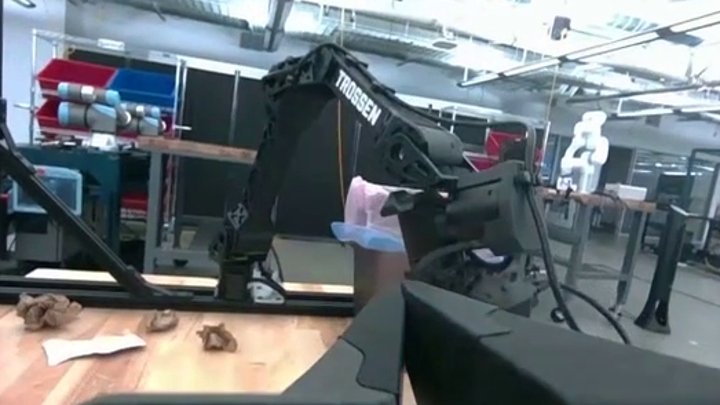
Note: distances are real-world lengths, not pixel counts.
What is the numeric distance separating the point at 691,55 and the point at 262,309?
6.648m

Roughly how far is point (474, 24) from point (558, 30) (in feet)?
3.069

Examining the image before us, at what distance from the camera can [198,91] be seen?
16.283ft

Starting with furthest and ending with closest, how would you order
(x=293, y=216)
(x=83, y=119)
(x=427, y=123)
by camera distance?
(x=293, y=216) → (x=83, y=119) → (x=427, y=123)

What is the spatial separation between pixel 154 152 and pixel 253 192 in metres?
2.174

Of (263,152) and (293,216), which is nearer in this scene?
(263,152)

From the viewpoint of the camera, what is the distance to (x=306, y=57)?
1.797 feet

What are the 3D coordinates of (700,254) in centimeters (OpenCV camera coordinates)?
(433.2, 66.1, 563.2)

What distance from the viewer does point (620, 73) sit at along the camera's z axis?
5748 mm

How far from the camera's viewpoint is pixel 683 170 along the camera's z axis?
221.18 inches

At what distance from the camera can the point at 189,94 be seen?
4.946 meters

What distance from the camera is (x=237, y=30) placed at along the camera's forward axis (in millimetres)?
5554

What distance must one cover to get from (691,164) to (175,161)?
602.1 cm

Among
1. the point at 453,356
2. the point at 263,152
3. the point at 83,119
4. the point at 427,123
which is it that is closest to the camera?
the point at 453,356

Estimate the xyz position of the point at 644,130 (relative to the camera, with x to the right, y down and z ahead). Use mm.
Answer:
(3595, -907, 5654)

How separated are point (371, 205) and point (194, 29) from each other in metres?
5.672

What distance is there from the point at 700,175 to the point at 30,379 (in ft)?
22.763

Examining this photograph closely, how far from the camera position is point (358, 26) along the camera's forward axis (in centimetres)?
554.1

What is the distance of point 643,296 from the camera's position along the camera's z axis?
12.722 feet

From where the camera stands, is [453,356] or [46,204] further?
[46,204]

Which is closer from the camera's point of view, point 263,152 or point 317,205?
point 263,152

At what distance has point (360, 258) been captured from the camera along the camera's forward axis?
66.0 cm

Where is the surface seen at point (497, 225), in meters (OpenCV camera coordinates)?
(0.111, 0.019, 0.359)
